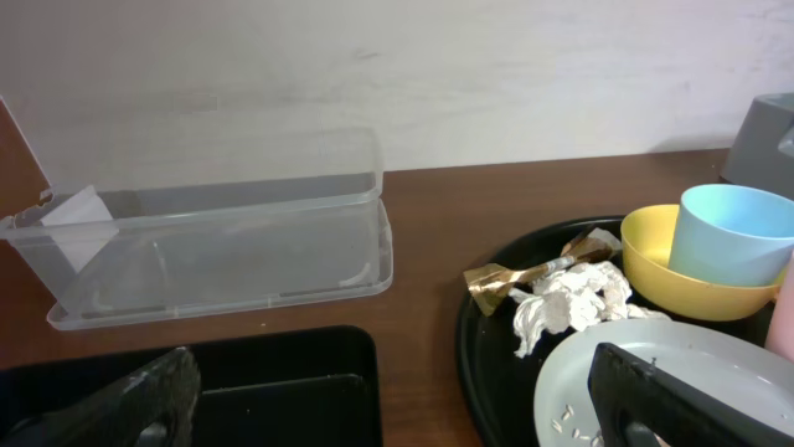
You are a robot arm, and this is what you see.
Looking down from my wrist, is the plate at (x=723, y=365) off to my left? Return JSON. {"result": false}
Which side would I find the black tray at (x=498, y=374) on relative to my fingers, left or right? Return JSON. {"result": "right"}
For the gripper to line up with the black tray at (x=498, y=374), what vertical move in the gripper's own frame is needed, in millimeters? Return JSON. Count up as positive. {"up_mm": -150}
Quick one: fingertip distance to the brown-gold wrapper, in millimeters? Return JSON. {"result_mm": 247}
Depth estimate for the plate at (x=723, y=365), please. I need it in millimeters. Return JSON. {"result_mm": 271}
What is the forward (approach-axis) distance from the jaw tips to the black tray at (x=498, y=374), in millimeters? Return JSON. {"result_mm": 140}
